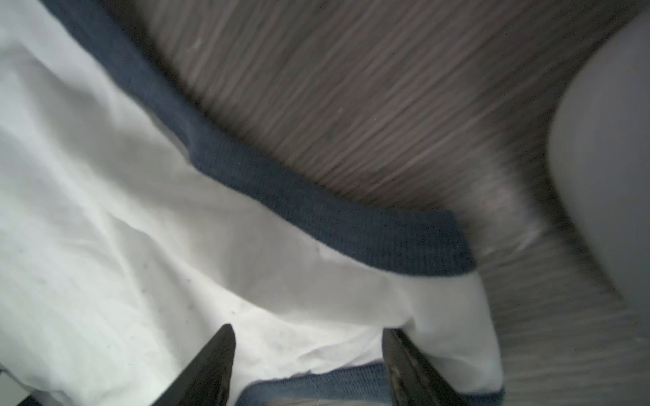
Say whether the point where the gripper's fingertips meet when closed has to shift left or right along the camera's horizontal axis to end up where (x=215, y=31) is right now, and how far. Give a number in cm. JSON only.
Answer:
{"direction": "left", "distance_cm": 2.9}

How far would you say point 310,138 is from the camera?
0.245ft

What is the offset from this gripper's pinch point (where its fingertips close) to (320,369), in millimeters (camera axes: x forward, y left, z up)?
(21, -5, -28)

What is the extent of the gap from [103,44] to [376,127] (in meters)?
0.09

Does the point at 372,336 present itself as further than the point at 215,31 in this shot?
Yes

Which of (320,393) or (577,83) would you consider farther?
(320,393)

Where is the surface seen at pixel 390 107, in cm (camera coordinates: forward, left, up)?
(6.4, -2.2, 2.5)

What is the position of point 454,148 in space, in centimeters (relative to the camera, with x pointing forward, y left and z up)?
(6.2, -3.9, 1.4)

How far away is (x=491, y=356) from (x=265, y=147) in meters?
0.10

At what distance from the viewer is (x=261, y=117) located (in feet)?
0.25

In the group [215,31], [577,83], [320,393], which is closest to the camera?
[577,83]

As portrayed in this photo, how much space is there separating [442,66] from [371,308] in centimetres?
7.5

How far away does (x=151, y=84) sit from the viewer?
0.08 meters

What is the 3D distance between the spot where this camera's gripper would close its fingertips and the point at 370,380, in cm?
3.9

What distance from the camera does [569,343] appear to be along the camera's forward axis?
2.87 inches

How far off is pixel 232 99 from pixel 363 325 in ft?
0.30

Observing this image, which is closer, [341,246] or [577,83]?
[577,83]

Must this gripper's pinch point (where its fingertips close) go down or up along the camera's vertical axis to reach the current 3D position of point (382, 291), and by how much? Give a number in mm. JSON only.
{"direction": "up", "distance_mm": 21}

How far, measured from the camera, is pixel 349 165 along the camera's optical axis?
0.07 m

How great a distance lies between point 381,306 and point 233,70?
0.300 ft

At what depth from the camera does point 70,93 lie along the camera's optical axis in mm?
84

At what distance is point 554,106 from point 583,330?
0.216ft

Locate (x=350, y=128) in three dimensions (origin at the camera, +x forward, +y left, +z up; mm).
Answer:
(69, -11, 22)

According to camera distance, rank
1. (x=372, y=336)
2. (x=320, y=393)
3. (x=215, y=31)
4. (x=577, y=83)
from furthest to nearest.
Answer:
(x=320, y=393) → (x=372, y=336) → (x=215, y=31) → (x=577, y=83)

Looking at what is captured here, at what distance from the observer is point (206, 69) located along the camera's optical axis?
0.247 feet

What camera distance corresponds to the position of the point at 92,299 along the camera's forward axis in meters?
0.16

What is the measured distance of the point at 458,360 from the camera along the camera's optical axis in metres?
0.08
